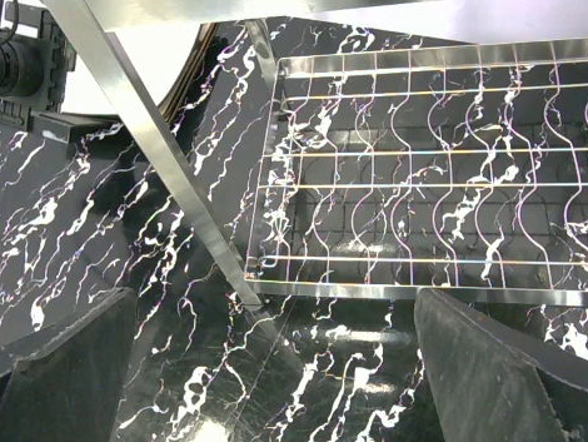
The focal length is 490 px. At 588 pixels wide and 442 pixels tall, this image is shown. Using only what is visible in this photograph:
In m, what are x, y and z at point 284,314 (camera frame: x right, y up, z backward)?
(-0.010, -0.095, -0.493)

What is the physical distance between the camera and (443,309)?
12.5cm

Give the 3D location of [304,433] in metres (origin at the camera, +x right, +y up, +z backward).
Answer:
(0.009, -0.191, -0.432)

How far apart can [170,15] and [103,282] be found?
0.414 metres

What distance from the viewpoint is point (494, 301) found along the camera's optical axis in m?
0.460

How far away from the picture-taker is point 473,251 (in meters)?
0.493

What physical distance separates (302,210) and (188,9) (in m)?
0.364

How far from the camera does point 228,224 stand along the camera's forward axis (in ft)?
1.841

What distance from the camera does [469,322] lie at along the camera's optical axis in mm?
111

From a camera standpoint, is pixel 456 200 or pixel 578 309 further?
pixel 456 200

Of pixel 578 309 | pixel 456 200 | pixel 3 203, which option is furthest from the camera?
pixel 3 203

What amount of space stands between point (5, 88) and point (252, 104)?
288 mm

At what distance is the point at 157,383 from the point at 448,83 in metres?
0.483

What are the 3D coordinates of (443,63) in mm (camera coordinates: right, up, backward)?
(186, 196, -620)

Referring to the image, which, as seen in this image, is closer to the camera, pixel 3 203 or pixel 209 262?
pixel 209 262

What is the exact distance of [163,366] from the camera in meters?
0.487

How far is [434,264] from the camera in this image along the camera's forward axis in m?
0.492

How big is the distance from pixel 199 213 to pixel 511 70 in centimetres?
45.1

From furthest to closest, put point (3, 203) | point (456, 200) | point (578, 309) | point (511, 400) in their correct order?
point (3, 203), point (456, 200), point (578, 309), point (511, 400)

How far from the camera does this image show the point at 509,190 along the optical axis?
1.708 ft

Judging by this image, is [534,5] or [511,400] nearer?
[511,400]

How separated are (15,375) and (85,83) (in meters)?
0.674

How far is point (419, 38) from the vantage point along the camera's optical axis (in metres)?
0.660
